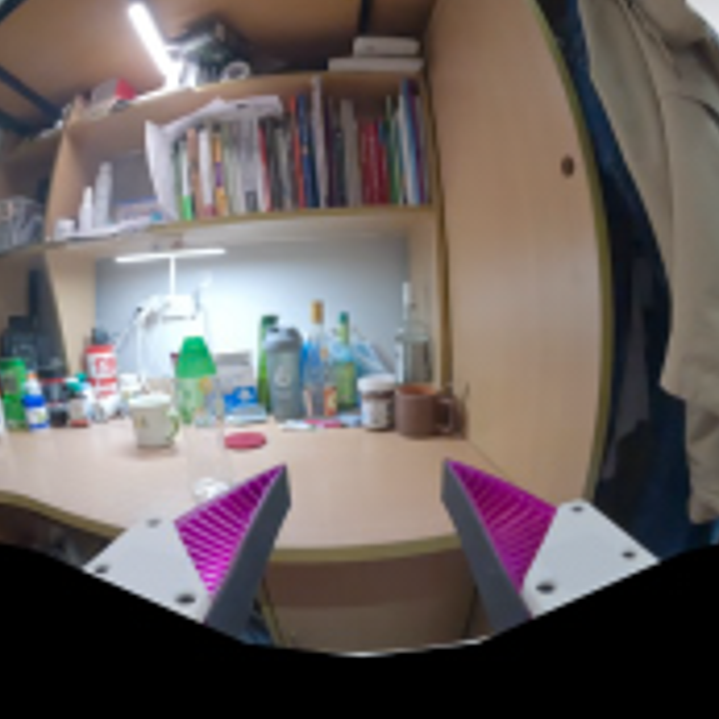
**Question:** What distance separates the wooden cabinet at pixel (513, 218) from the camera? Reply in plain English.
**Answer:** I'd estimate 43.8 cm.

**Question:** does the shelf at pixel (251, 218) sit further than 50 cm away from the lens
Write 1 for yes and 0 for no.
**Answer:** 1

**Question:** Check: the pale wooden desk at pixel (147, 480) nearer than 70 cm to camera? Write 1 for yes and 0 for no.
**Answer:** 1

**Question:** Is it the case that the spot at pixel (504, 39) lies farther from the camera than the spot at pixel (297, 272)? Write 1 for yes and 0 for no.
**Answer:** 0

